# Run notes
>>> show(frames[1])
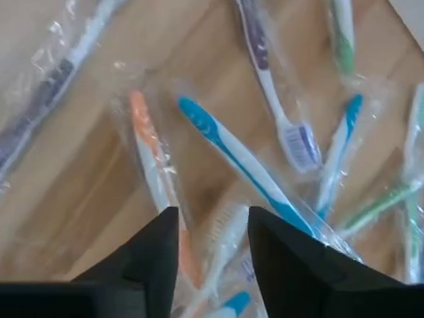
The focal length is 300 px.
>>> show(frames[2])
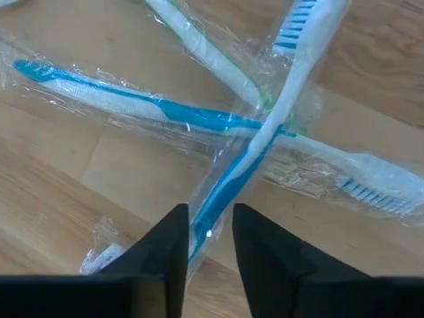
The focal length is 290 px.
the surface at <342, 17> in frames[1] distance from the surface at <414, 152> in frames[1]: 12 cm
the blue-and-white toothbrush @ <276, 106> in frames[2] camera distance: 11 cm
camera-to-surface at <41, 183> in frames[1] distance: 14 cm
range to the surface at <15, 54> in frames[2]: 14 cm
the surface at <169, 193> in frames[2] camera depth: 13 cm
